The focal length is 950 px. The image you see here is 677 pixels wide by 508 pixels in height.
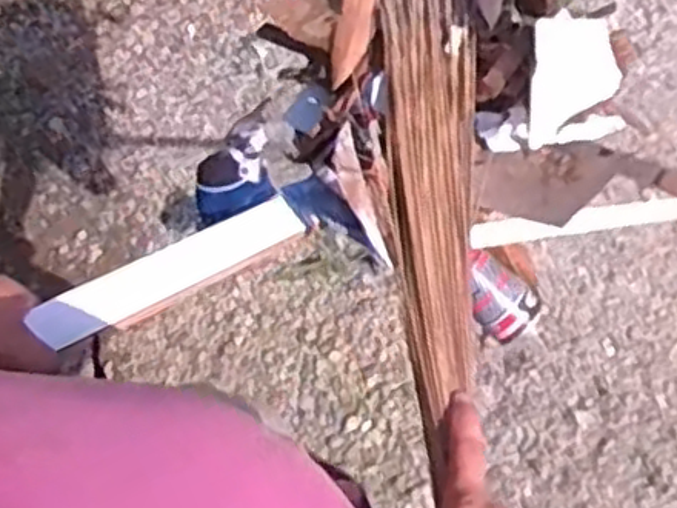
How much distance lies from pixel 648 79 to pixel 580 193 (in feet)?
3.614

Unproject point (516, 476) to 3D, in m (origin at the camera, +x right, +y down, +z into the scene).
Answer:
(0.277, 0.346, 1.474)

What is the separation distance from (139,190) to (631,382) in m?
0.883

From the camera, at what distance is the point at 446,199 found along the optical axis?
720 mm

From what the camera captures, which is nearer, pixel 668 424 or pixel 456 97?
pixel 456 97

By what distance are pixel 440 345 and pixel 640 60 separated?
1.229 m

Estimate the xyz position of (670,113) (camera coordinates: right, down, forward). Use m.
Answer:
(0.593, -0.252, 1.686)

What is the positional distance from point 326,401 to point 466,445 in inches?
35.26

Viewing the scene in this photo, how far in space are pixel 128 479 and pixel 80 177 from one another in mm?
1370

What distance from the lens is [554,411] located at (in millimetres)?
1508

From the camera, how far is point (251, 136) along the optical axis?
2.570ft

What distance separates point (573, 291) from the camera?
5.174ft

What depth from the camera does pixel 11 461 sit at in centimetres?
30.6

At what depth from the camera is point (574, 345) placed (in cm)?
154.4

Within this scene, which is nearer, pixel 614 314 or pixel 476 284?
pixel 476 284

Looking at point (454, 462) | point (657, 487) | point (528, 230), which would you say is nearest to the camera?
point (454, 462)

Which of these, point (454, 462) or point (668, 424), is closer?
point (454, 462)

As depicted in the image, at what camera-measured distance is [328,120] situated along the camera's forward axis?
0.765 meters

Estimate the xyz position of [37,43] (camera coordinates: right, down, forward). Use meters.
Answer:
(-0.545, -0.381, 1.738)

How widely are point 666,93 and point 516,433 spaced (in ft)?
2.242

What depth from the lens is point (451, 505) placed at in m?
0.592

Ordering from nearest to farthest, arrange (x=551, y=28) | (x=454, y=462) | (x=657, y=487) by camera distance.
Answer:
(x=454, y=462)
(x=551, y=28)
(x=657, y=487)

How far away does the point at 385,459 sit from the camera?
4.814 ft
